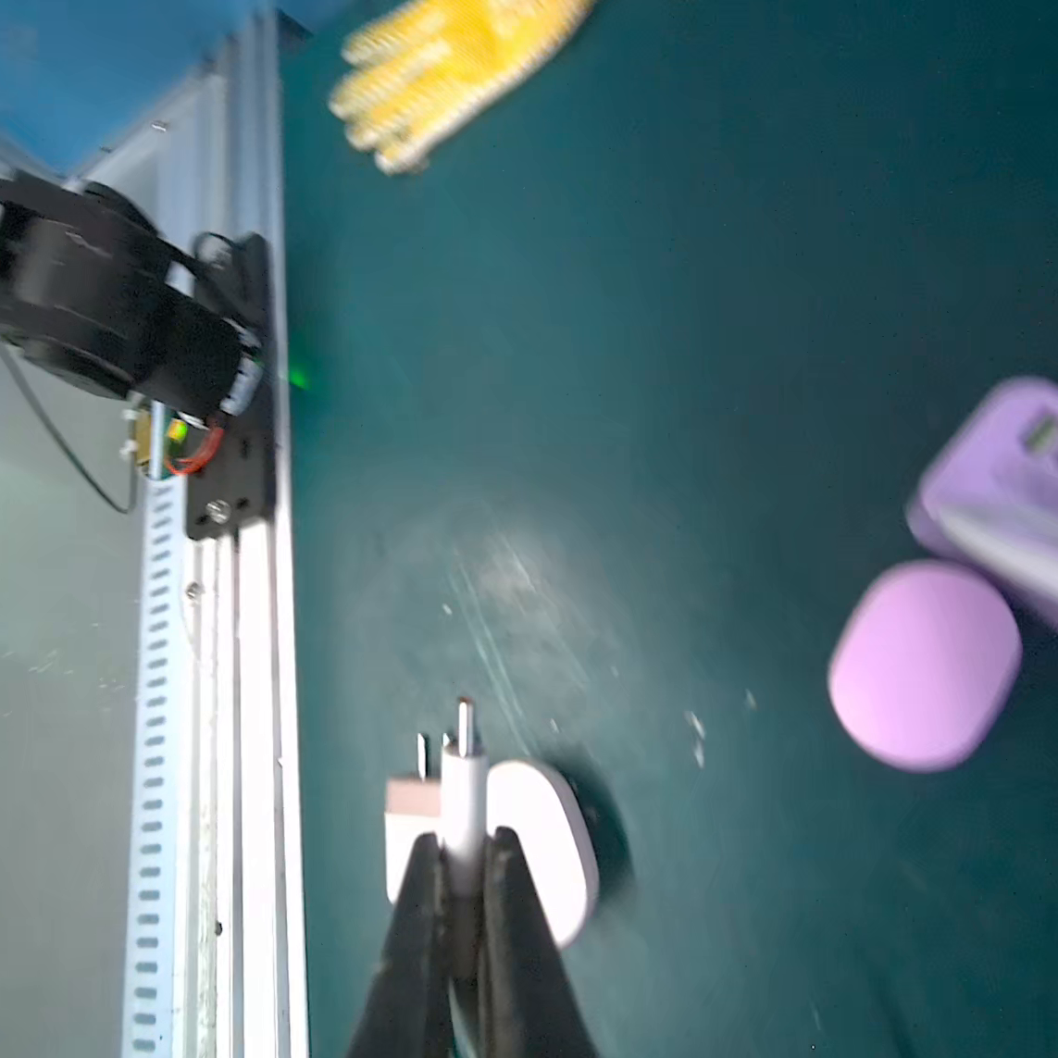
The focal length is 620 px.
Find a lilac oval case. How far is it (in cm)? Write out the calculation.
Location: (925, 665)
Edge pixels: (877, 758), (971, 571)
Apparent size = √((971 − 877)² + (758 − 571)²) = 209 px
Actual size ≈ 6.1 cm
Depth = focal length × actual size ÷ apparent size = 620 × 6.1 ÷ 209 = 18.1 cm
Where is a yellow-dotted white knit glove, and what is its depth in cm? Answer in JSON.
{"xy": [443, 56], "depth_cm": 39.1}
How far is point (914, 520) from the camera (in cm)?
22.3
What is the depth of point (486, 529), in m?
0.31
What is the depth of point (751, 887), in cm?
22.1
